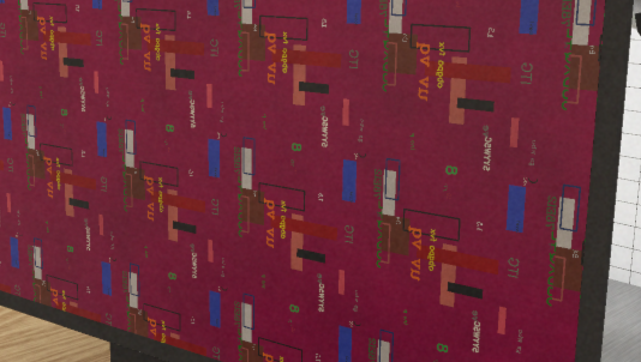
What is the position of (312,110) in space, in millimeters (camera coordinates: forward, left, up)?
(409, 4, 34)

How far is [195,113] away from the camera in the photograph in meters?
0.453

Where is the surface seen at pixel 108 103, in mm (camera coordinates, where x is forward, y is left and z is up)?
(489, 121, 44)

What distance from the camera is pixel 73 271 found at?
1.747 feet

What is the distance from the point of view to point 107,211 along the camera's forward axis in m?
0.505

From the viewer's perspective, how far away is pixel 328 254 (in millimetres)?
420

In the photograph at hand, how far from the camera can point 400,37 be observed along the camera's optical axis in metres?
0.375

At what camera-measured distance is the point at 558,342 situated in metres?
0.358

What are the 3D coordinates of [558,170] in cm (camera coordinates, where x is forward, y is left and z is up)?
(34.4, -9.9, 0.4)

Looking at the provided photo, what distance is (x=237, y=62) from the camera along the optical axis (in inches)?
16.95

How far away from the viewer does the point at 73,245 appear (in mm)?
528

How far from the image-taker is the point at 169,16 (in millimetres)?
451
